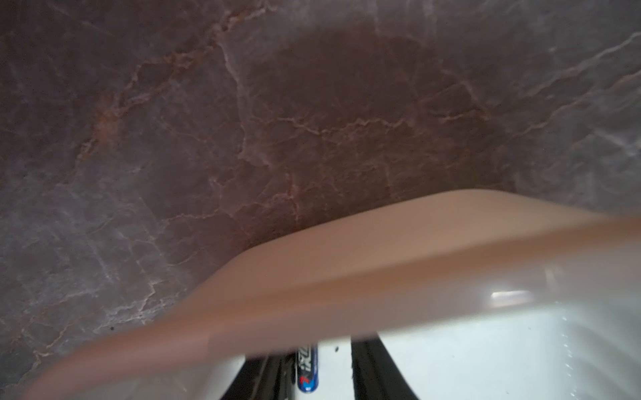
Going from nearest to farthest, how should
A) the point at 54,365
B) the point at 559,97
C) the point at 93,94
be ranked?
1. the point at 559,97
2. the point at 93,94
3. the point at 54,365

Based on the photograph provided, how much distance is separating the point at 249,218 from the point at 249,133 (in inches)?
1.32

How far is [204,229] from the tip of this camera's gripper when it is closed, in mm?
64

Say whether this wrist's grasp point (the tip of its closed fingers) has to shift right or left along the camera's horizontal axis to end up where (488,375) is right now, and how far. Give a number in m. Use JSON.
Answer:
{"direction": "right", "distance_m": 0.073}

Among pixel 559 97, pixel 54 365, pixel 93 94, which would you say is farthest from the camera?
pixel 54 365

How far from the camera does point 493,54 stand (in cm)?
7.2

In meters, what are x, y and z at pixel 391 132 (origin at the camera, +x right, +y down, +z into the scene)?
(0.027, -0.022, 0.082)

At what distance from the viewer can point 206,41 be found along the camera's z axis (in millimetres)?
83

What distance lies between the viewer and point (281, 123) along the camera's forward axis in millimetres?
86

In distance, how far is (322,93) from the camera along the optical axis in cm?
8.2

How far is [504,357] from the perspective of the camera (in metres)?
0.093

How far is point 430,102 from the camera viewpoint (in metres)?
0.078

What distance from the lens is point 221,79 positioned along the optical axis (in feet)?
0.280

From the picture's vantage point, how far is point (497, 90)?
74mm

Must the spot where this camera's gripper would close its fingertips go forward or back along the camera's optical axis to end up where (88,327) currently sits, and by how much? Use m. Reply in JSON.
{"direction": "forward", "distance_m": 0.032}

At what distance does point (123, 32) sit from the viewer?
8.6 cm

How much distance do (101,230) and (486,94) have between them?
6.76 inches

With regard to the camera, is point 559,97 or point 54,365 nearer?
point 559,97

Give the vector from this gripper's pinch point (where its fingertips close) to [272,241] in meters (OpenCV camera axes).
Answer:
(-0.019, -0.033, 0.001)

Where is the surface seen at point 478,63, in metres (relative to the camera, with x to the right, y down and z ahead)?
(0.052, -0.041, 0.073)

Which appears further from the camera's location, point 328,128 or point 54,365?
point 54,365

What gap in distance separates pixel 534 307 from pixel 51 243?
223 mm

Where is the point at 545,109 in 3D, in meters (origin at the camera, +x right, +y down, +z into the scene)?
(0.075, -0.028, 0.074)

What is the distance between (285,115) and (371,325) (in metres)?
0.071

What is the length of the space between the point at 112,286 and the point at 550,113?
0.200 metres

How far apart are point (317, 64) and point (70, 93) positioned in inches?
4.16
